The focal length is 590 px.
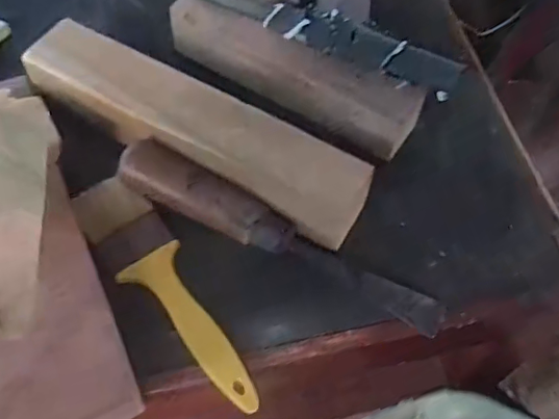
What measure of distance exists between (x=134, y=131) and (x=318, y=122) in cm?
12.6

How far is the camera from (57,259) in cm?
35.8

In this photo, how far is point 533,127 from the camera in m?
1.134

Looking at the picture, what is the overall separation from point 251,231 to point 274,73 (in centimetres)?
12.1

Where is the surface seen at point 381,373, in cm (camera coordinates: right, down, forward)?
(9.3, 15.1, 53.2)

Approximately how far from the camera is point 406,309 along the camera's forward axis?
358mm

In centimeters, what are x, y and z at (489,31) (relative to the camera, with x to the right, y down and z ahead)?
(41.5, -35.0, 118.1)

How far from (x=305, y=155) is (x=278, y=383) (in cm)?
27.0

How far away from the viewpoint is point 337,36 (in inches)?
16.35

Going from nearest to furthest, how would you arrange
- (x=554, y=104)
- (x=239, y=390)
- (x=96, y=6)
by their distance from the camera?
(x=239, y=390), (x=96, y=6), (x=554, y=104)

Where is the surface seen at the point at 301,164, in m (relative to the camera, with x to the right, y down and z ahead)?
(0.013, -0.027, 0.356)

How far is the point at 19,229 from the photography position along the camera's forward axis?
191 mm

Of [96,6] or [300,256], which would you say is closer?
[300,256]

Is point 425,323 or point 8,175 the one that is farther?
point 425,323

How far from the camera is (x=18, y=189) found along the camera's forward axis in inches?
7.54

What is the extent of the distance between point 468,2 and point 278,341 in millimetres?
1063

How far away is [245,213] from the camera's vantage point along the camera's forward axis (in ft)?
1.209

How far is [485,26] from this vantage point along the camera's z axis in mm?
1213

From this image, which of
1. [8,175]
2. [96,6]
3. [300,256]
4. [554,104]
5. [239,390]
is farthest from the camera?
[554,104]

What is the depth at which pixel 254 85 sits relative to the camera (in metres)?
0.430

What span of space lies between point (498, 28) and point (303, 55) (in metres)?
0.874

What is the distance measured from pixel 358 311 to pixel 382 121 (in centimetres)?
12.6
